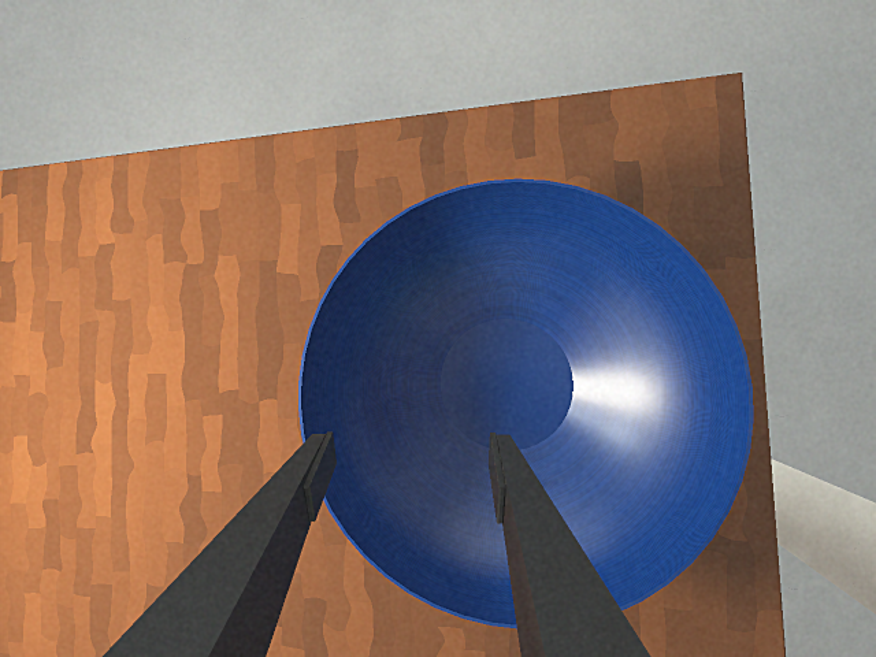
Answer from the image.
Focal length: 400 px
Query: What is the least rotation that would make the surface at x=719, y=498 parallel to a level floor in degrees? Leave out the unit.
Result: 81
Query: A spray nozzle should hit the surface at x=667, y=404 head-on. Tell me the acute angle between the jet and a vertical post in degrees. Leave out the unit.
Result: 48
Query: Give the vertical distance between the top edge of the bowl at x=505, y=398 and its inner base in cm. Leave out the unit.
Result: 7.7
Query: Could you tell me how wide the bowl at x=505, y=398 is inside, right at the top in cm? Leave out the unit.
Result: 22.6
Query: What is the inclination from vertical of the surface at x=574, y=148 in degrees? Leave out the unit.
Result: 90
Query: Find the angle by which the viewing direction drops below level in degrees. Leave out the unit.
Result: 80
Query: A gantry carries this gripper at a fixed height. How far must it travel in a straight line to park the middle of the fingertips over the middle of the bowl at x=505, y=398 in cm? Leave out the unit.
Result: 2.8
